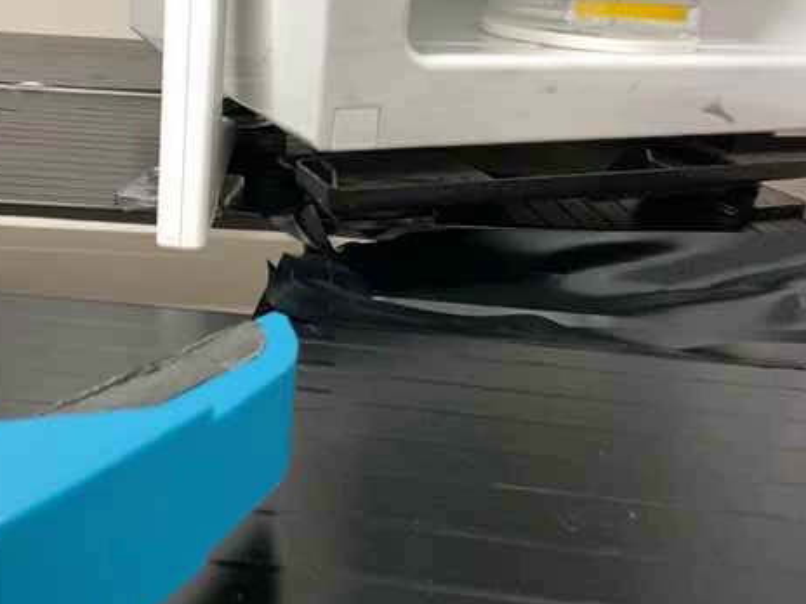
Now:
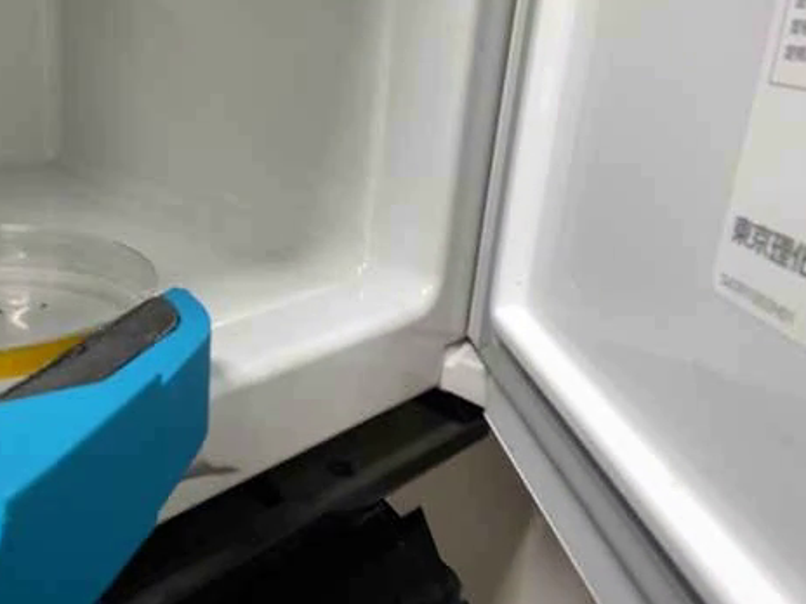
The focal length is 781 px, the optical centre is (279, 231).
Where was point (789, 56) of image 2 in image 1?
out of view
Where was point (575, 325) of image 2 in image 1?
out of view
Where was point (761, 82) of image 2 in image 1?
out of view
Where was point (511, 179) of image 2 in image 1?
out of view
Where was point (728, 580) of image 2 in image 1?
out of view
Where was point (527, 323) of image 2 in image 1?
out of view
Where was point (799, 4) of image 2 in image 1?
out of view
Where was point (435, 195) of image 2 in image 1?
out of view
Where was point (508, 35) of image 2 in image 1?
out of view
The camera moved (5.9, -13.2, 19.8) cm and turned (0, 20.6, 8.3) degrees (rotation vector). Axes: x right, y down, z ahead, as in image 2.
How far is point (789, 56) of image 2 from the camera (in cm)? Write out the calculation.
Same point in image 1: out of view, so can't triangulate
Depth by eye ≈ 12.3 cm
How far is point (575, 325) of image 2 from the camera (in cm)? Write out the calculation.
Same point in image 1: out of view, so can't triangulate
Depth by eye ≈ 19.3 cm
